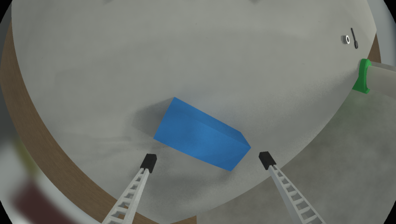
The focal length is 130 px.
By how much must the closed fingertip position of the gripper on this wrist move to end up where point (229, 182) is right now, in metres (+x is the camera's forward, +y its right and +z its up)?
(0.074, 0.042, -0.073)

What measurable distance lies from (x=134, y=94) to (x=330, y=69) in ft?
0.991

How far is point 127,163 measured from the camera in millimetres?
179

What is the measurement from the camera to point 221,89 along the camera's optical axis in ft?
0.488

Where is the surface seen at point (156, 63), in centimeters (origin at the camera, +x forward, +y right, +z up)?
(13.6, -4.5, 5.3)

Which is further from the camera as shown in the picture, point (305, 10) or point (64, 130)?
point (64, 130)

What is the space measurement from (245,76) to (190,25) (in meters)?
0.084

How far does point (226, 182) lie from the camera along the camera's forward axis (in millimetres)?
198

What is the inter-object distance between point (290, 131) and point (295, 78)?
0.268ft

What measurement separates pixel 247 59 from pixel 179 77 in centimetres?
7.9

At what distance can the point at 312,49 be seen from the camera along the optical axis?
13.2 cm

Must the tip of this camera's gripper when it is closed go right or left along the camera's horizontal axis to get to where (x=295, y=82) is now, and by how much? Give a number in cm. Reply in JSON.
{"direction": "right", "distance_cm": 12.1}

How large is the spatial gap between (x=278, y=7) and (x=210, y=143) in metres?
0.189

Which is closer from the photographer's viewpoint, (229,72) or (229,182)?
(229,72)

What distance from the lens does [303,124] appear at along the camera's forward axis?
6.71 inches

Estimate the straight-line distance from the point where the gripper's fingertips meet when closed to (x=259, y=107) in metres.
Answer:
0.089

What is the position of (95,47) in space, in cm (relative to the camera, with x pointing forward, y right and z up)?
(12.2, -13.0, 8.1)

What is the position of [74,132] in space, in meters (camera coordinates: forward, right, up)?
(0.159, -0.211, -0.035)

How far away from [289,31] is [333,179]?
0.344 m

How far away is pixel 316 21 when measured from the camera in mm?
115

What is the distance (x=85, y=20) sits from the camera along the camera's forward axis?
0.106 meters

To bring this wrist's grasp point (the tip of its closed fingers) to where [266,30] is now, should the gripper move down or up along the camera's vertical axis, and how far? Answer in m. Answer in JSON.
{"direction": "up", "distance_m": 0.142}

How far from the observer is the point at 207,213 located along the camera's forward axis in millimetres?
375

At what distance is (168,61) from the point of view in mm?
136

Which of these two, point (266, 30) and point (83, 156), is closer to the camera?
point (266, 30)
